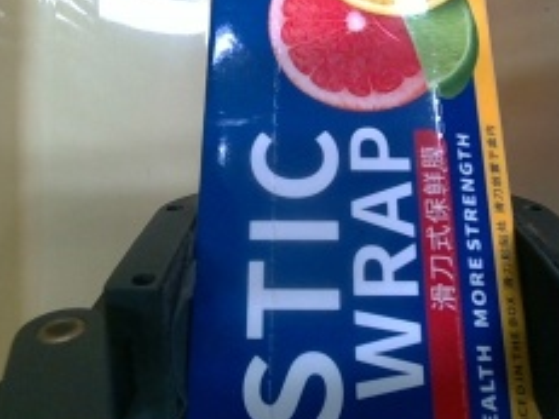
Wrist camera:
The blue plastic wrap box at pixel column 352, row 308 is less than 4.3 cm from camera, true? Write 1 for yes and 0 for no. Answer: 0
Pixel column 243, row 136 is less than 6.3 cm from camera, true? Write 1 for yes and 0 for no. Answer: 0
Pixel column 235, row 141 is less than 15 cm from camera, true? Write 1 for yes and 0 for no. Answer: 1
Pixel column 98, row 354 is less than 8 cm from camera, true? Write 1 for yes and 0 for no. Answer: 1
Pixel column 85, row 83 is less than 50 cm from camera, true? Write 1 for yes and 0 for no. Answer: 1
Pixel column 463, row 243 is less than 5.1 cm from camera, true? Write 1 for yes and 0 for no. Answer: 0
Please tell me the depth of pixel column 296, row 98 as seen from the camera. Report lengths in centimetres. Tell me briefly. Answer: Somewhere near 8.5 cm.
